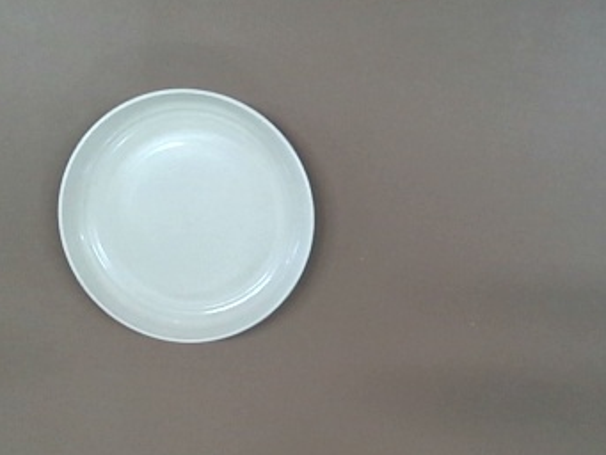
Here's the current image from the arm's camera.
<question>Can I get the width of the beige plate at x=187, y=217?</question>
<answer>around 20.1 centimetres</answer>
